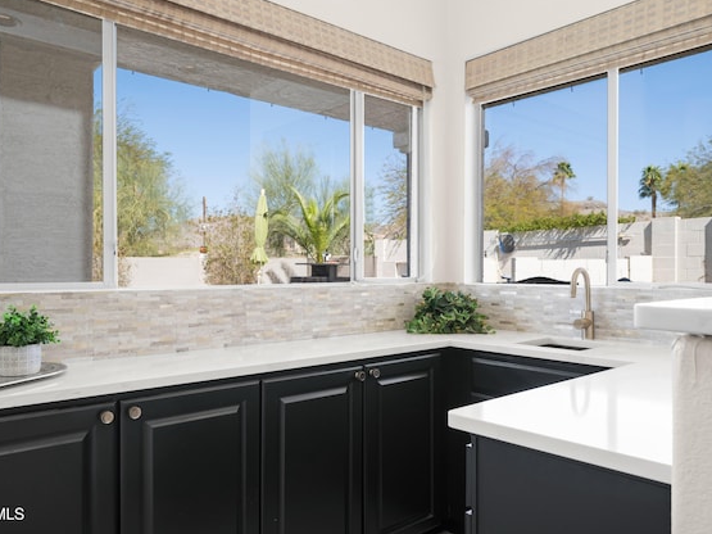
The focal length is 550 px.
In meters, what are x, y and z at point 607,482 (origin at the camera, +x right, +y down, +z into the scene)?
(0.46, 0.40, 1.02)

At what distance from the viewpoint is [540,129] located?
3.26 meters

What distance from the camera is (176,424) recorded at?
179 cm

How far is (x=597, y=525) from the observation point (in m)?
1.04

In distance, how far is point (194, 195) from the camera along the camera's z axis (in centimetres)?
255

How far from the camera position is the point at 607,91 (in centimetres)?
295

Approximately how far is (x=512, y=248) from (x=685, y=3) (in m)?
1.48

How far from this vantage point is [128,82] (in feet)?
7.75

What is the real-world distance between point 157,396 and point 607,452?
1354mm

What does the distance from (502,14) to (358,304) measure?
1934 mm

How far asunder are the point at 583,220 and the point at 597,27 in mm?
1001

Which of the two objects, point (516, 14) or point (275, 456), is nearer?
point (275, 456)

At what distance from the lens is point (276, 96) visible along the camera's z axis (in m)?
2.89

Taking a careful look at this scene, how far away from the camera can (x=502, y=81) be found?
3.30 m

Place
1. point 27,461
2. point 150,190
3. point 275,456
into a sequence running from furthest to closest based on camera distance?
point 150,190 → point 275,456 → point 27,461

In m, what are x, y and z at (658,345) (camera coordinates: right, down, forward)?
(1.43, 0.37, 2.62)

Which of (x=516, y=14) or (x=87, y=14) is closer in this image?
(x=87, y=14)

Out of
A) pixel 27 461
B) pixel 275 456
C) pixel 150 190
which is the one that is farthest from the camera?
pixel 150 190

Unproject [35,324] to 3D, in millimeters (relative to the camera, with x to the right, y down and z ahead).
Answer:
(-1049, 187, 1762)

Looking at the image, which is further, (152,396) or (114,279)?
(114,279)

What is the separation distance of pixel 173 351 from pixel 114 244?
515 mm

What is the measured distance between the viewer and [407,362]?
8.36 feet

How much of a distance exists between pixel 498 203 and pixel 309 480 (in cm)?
210
